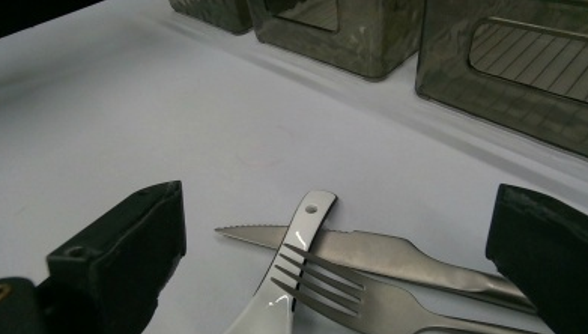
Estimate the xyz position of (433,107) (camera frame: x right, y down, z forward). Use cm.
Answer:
(9.3, -4.0, 21.5)

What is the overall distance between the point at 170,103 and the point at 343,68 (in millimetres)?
146

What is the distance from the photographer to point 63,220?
8.10 inches

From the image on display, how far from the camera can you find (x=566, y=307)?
0.218 feet

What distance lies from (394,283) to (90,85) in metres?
0.333

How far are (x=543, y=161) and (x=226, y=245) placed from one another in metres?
0.175

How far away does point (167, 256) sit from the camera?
7.8 centimetres

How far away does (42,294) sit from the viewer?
0.182 feet

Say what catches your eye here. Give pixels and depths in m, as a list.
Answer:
- white spoon (266,316): 0.132 m
- knife (375,250): 0.152 m
- fork (360,297): 0.137 m

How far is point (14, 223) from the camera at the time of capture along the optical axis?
0.695 ft

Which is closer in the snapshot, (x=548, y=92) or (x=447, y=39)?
(x=548, y=92)

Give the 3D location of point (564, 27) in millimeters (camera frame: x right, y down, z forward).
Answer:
(121, -62, 143)

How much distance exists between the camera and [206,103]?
267 millimetres

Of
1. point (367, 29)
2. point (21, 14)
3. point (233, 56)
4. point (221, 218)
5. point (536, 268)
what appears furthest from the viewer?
point (21, 14)

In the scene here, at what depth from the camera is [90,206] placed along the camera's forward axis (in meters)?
0.209

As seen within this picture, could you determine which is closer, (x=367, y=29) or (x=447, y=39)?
(x=447, y=39)

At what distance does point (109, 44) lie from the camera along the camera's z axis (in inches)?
15.31

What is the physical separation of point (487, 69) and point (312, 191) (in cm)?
16.3
